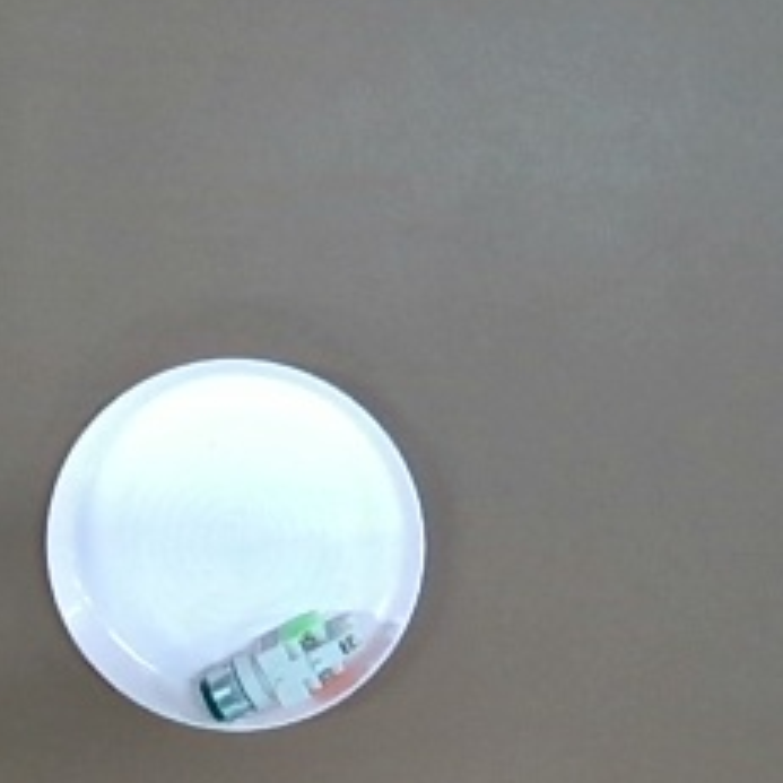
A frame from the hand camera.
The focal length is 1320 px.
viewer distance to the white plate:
651 millimetres
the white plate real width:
186 millimetres
